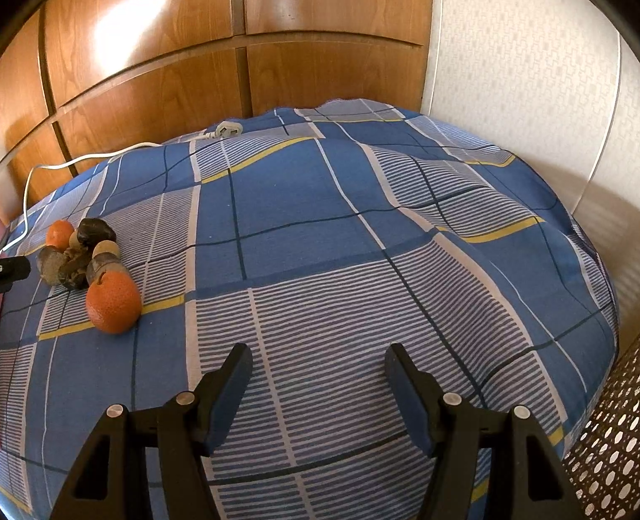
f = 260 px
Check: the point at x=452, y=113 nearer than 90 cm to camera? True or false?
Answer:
true
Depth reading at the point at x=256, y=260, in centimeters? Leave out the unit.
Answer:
16.9
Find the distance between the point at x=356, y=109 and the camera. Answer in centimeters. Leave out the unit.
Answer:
42.2
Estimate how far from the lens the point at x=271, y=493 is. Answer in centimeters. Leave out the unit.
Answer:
7.0
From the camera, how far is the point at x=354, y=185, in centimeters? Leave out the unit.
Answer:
22.9
